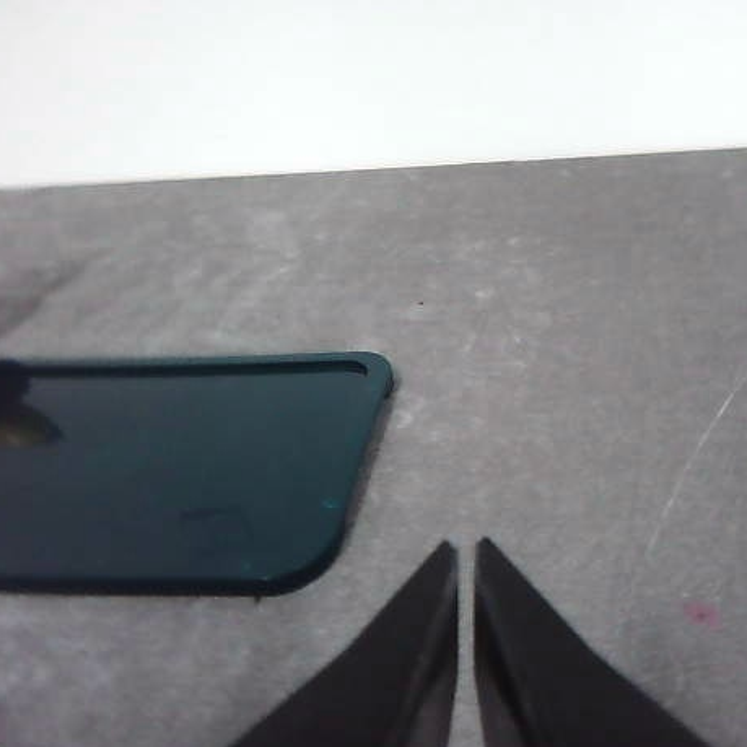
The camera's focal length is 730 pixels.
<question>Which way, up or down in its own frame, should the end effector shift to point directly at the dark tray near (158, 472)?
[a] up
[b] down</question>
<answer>b</answer>
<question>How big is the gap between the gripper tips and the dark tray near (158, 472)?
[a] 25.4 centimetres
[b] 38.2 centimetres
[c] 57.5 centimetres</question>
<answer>a</answer>
